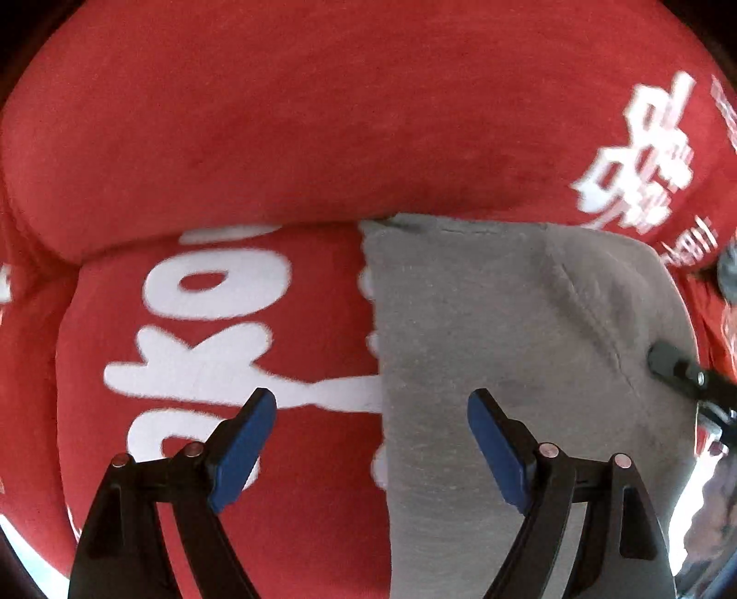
(1) Can you estimate how far pixel (205,158) is from pixel (178,163)? Report lengths in cm. A rough figure will do.
Solution: 2 centimeters
(2) Which is further into the scene, pixel (286,80) or pixel (253,290)?
Solution: pixel (253,290)
(3) What's the distance to pixel (239,150) from the camera position? Report lengths in cm. A rough figure will do.
Solution: 12 centimeters
(4) distance from camera to pixel (462,378)? Report lengths in cm. A rough figure will do.
Solution: 19 centimeters
(5) When you look at this photo, can you tell me which of the two, pixel (205,158) or pixel (343,76), is positioned farther away from the camera that took it?
Solution: pixel (205,158)
(6) distance from pixel (239,150) to pixel (286,80)? Report lengths in cm. A rough figure will do.
Solution: 5 centimeters
(7) Please compute the straight-line distance between pixel (343,76) and pixel (462,378). Report lengths in cm. A rough figure will do.
Solution: 19 centimeters
(8) Checking: how far is pixel (178,163) from my camera right now? Report lengths in cm. A rough figure will do.
Solution: 12 centimeters
